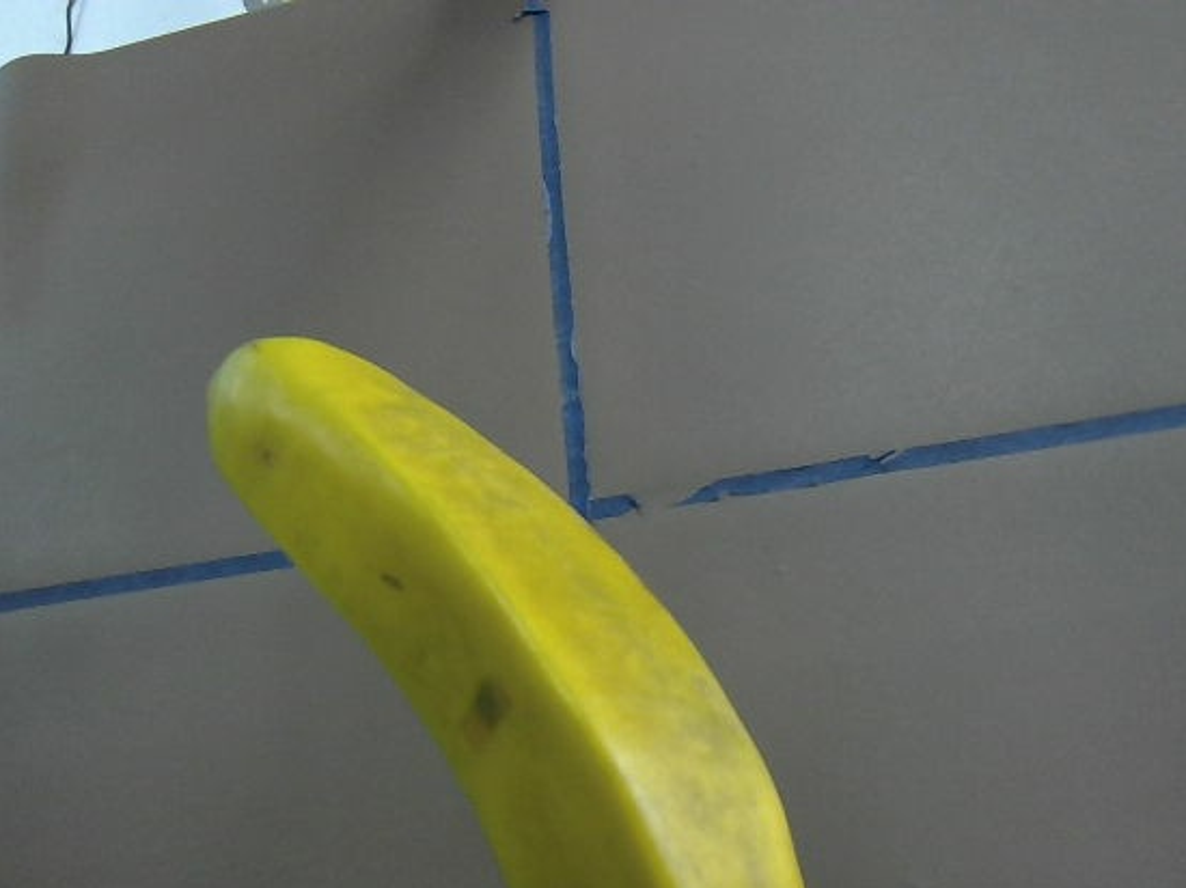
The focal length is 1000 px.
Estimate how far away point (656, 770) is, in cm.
11.9
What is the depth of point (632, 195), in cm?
50.9
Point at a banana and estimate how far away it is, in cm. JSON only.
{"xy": [611, 770], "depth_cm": 11.7}
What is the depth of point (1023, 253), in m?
0.445
